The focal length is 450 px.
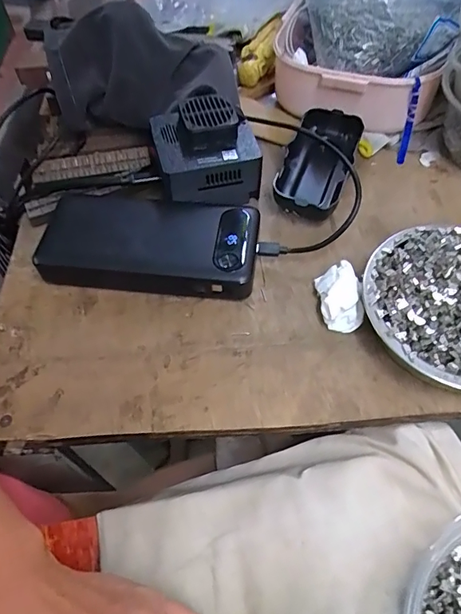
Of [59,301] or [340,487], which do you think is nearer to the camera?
[340,487]

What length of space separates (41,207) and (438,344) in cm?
31.1

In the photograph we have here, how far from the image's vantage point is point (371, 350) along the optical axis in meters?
0.297

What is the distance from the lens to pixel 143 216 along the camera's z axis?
33.1cm

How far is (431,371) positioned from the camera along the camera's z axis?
26.0cm

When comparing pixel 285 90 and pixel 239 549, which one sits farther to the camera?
pixel 285 90

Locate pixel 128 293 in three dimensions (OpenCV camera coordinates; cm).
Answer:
(-7.3, -0.9, 32.6)

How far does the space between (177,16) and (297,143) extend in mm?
215

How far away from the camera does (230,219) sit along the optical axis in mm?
326

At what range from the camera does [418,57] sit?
0.388 m

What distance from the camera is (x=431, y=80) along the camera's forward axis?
360mm

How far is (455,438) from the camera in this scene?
29.8cm

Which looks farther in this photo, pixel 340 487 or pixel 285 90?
pixel 285 90

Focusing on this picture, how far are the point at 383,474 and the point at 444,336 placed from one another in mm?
94

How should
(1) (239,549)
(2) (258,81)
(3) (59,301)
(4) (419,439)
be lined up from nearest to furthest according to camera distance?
(1) (239,549), (4) (419,439), (3) (59,301), (2) (258,81)

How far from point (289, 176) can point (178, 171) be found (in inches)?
3.76

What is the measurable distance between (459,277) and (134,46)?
28.0 centimetres

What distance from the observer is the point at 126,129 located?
0.404m

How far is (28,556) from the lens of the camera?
222mm

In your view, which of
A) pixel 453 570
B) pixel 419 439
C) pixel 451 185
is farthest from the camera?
pixel 451 185

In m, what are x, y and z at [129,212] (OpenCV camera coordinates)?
(-0.075, -0.070, 0.337)

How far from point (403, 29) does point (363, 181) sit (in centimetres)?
12.2

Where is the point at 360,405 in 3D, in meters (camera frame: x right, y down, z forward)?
(0.079, 0.060, 0.275)
